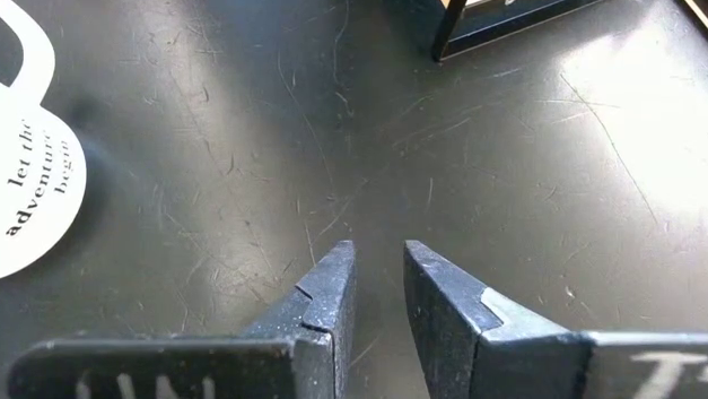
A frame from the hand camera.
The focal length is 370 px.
Operator: What's the camera depth reading for the surface at (x=140, y=206)?
A) 20.7 centimetres B) 10.8 centimetres C) 5.6 centimetres D) 2.9 centimetres
Robot: A
Operator: How do the surface at (x=536, y=32) and the printed white mug at (x=26, y=179) compare, which is closer to the camera?
A) the printed white mug at (x=26, y=179) B) the surface at (x=536, y=32)
Robot: A
Operator: Range to the surface at (x=15, y=233)?
A) 32.3 centimetres B) 4.1 centimetres C) 16.3 centimetres D) 8.2 centimetres
Robot: C
Operator: please estimate depth for the surface at (x=478, y=254)
A) 35.6 centimetres B) 20.8 centimetres
Robot: B
Operator: Tell me the distance between the camera and the surface at (x=357, y=350).
A) 47.2 centimetres B) 12.2 centimetres C) 19.2 centimetres D) 30.1 centimetres
Robot: C
Operator: Quick one: depth of the surface at (x=554, y=279)?
A) 20.6 centimetres B) 44.2 centimetres
Robot: A
Operator: Are the camera and the surface at (x=434, y=158) separated by more than 50 centimetres?
A) Yes B) No
Robot: B
